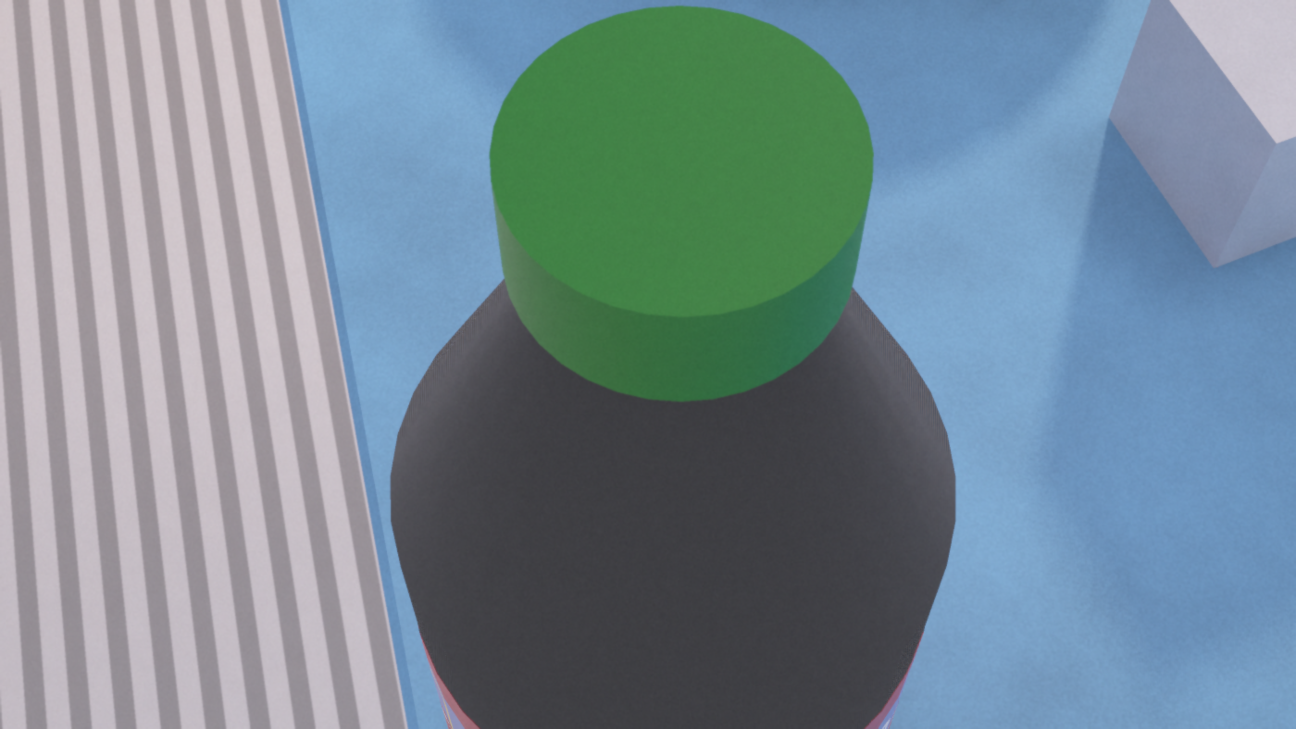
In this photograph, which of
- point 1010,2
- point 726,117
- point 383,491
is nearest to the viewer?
point 726,117

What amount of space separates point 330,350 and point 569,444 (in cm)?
100.7

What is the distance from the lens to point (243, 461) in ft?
3.621

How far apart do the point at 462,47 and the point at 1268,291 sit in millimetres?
175

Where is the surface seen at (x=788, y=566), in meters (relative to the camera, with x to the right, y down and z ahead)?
(0.013, 0.018, 0.163)

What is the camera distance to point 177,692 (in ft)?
3.377

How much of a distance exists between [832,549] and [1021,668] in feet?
0.532

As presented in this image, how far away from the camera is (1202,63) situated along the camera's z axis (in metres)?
0.336

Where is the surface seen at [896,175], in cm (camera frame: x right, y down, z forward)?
(5.1, -3.9, 36.9)

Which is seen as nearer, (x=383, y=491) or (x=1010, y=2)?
(x=383, y=491)

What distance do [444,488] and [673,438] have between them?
0.031 metres

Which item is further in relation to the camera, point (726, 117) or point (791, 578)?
point (791, 578)

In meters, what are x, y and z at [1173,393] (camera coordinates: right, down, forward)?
(0.101, 0.006, 0.343)

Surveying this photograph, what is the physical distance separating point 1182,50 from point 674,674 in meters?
0.218

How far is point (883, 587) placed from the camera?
0.569 feet

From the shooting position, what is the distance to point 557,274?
13.4 cm

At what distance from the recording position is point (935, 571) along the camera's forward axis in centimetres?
18.2

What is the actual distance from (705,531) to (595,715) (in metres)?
0.026

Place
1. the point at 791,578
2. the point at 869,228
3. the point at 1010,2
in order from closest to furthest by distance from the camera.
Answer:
the point at 791,578 < the point at 869,228 < the point at 1010,2

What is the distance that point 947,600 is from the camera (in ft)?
1.057

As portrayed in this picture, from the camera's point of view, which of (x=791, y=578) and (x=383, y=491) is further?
(x=383, y=491)

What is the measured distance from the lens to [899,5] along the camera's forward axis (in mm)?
392

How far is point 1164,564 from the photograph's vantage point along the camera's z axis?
32.6cm
